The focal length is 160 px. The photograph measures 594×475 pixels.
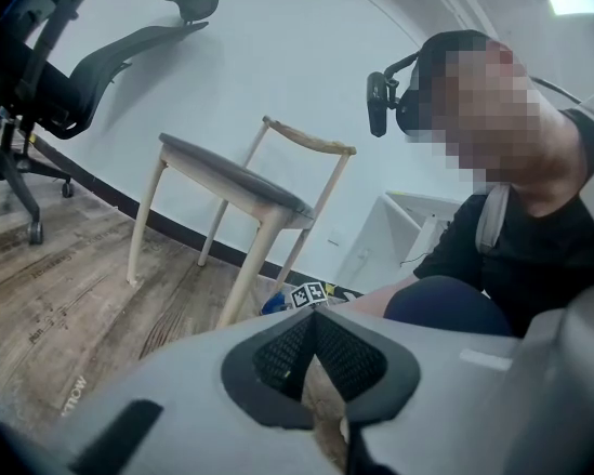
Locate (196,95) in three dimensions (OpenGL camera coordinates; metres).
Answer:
(-0.480, 0.650, -0.543)

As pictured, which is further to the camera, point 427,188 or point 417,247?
point 427,188

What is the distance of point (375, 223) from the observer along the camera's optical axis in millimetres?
978

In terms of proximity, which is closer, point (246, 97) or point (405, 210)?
point (246, 97)

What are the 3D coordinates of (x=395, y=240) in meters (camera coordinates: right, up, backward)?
(0.713, -0.028, -1.067)

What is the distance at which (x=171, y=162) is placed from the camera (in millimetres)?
281

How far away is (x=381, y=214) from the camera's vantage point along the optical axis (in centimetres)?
97.0

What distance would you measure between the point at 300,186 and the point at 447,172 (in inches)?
52.70

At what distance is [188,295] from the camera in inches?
18.71

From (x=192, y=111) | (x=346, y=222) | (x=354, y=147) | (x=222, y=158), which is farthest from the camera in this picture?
(x=346, y=222)

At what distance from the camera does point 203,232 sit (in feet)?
2.430

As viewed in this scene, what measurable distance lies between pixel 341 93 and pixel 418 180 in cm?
79.7

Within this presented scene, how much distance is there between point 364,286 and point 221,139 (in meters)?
1.255

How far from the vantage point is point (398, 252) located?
111.1cm

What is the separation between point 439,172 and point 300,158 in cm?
119.1

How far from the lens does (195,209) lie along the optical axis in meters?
0.701

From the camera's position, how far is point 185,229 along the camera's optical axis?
27.97 inches

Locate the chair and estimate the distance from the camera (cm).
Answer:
(242,188), 22.9 cm
